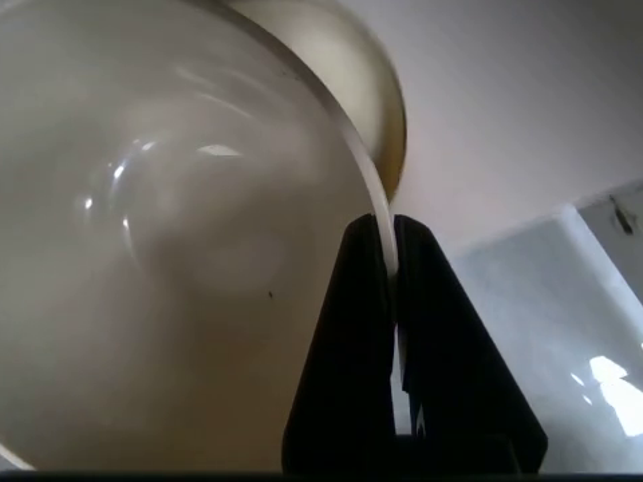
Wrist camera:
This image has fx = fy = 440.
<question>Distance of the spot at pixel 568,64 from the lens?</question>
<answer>20.7 centimetres, roughly.</answer>
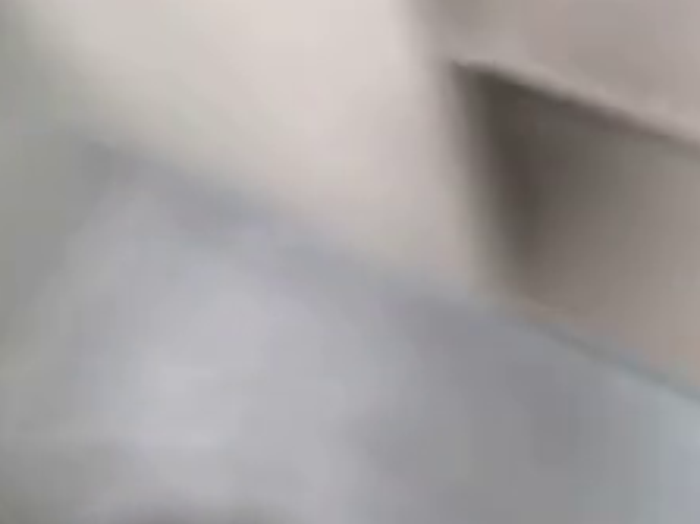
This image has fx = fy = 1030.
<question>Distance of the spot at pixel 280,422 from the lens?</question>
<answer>89.1 centimetres, roughly.</answer>
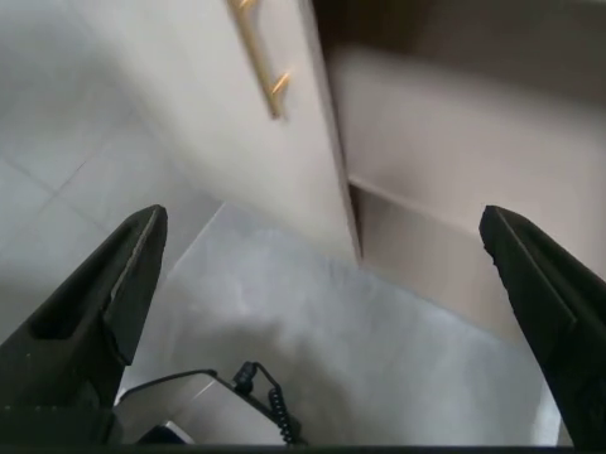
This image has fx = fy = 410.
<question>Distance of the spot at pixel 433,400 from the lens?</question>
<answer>80.4 centimetres, roughly.</answer>
